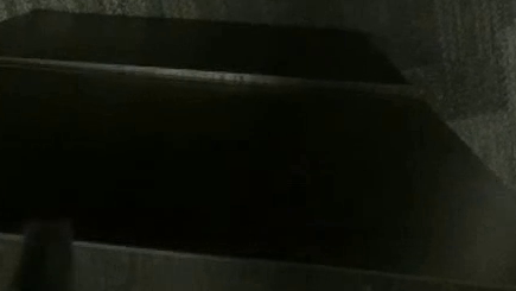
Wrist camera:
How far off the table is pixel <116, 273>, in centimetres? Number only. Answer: 0
